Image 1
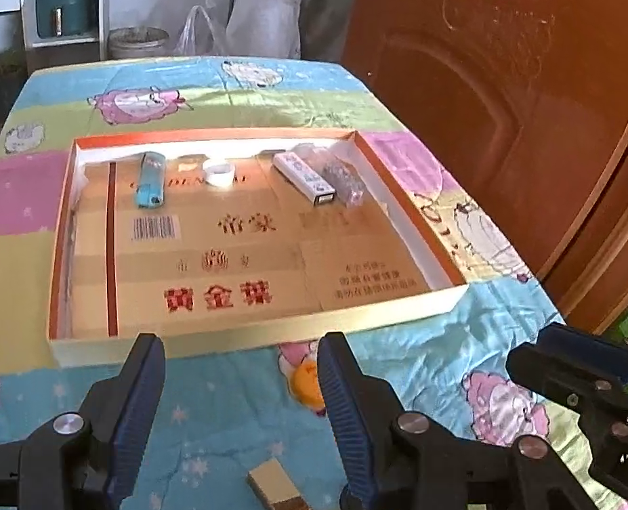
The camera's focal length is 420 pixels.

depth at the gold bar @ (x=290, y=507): 19.0 centimeters.
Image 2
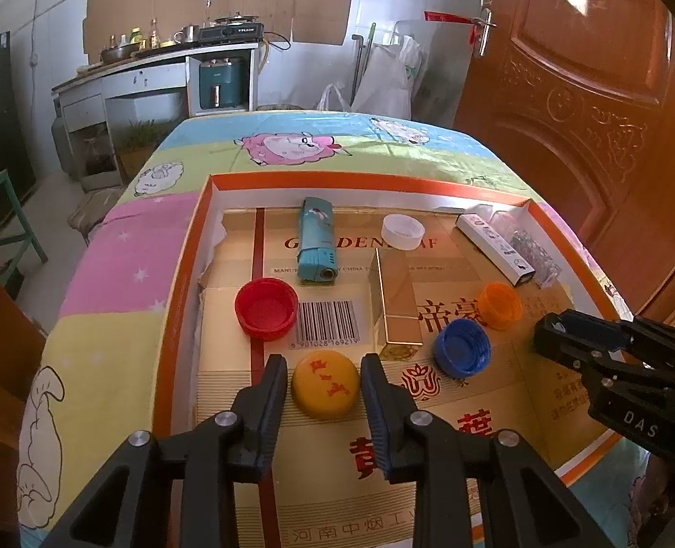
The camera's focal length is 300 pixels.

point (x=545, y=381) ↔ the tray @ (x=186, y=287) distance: 21.6 centimeters.
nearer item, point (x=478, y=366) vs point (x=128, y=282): Point (x=478, y=366).
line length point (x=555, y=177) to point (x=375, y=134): 48.9 centimeters.
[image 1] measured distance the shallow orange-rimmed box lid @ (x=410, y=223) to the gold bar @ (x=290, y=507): 26.3 centimeters.
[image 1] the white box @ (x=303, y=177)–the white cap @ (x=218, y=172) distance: 8.2 centimeters.
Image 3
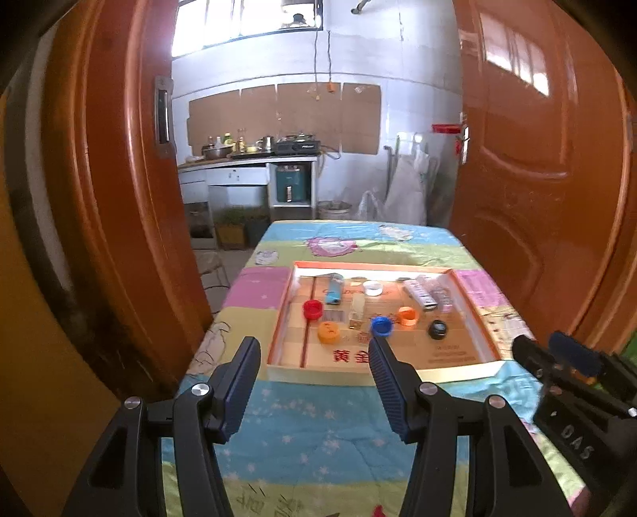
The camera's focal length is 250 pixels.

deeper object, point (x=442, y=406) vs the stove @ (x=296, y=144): The stove @ (x=296, y=144).
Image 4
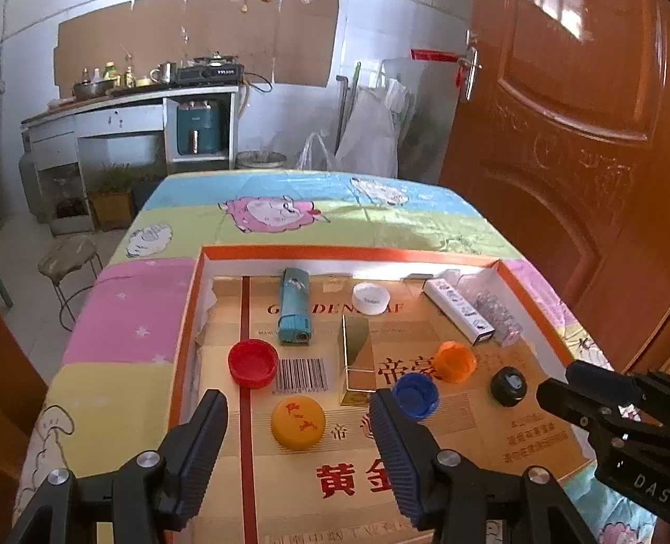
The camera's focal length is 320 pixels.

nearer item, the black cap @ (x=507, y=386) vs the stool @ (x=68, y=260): The black cap.
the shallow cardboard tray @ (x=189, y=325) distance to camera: 18.9 centimeters.
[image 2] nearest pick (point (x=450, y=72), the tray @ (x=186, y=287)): The tray @ (x=186, y=287).
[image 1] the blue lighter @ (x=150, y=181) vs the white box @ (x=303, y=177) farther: The white box.
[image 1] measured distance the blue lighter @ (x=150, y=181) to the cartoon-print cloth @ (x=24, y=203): 12.2 centimeters.
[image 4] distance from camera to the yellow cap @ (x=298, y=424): 15.4 centimeters.
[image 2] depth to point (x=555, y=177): 52.9 centimeters.
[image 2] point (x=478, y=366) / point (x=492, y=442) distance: 7.3 centimeters.
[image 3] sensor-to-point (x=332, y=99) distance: 166.8 centimeters.
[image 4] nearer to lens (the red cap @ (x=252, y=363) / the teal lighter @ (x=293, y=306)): The red cap.
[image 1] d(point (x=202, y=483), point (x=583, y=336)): 20.9 centimeters.
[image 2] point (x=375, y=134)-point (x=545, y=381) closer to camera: Point (x=545, y=381).
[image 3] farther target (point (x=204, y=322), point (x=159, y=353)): Point (x=204, y=322).
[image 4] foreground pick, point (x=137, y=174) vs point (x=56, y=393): Point (x=56, y=393).
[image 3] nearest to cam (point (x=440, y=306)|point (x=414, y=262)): Point (x=440, y=306).
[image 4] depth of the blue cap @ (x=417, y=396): 18.4 centimeters.
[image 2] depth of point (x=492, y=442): 6.4 centimeters.
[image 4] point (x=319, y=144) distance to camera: 120.0 centimeters.
